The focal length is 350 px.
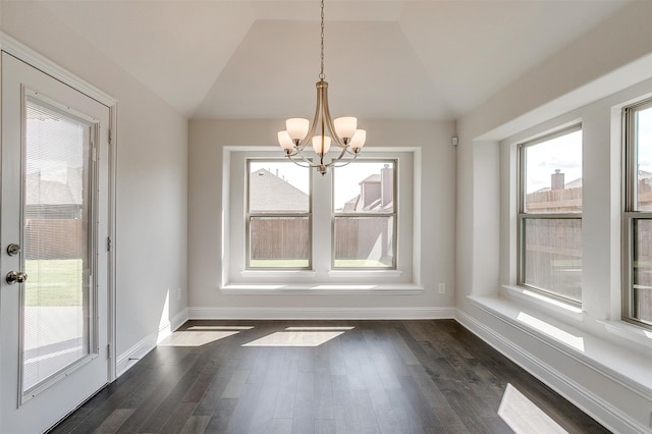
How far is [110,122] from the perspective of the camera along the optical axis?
265 centimetres

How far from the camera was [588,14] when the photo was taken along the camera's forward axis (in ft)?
7.11

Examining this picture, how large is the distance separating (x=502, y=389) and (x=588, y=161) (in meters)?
1.86

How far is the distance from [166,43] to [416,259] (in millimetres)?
3612

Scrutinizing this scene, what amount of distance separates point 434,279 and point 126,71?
3899 mm

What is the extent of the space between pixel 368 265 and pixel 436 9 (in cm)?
304

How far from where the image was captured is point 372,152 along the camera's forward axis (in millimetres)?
4570

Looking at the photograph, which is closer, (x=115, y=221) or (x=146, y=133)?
(x=115, y=221)

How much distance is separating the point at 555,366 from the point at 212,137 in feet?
13.5

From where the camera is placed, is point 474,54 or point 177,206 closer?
point 474,54

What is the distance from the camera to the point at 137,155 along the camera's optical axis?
9.90ft

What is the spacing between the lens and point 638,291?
2408 millimetres

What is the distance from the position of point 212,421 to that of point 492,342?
2.69 meters

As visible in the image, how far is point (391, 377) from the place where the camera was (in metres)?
2.75

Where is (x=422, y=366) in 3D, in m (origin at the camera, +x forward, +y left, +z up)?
(2.96, -0.82, -1.28)

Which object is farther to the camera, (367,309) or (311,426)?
(367,309)

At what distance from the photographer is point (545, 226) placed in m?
3.32

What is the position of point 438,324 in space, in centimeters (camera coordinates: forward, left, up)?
(411, -134, -128)

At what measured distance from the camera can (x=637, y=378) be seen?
1967 mm

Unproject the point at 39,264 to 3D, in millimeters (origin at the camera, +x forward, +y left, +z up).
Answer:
(2021, 1677, -277)

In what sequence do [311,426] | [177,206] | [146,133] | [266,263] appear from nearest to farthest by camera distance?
[311,426] → [146,133] → [177,206] → [266,263]

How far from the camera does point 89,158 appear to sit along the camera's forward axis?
2.45 metres

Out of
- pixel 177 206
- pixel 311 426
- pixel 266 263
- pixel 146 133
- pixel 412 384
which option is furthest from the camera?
pixel 266 263
